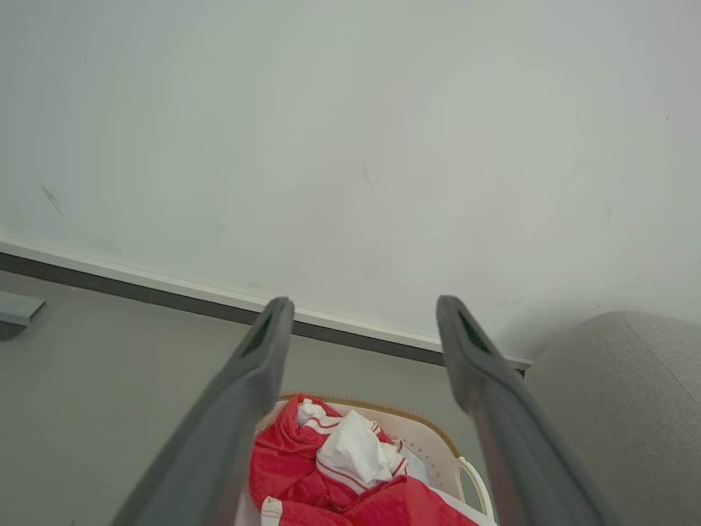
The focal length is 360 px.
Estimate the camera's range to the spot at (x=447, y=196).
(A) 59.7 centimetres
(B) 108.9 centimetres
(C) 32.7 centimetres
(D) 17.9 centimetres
A
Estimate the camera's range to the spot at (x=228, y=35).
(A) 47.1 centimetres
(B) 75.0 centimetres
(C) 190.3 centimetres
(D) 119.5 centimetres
A
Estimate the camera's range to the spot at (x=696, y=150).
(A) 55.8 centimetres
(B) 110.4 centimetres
A
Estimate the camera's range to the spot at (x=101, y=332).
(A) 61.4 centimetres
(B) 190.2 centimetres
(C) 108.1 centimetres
A
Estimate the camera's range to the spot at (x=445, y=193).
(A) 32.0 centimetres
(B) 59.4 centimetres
B
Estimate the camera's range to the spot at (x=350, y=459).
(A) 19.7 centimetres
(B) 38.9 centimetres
B
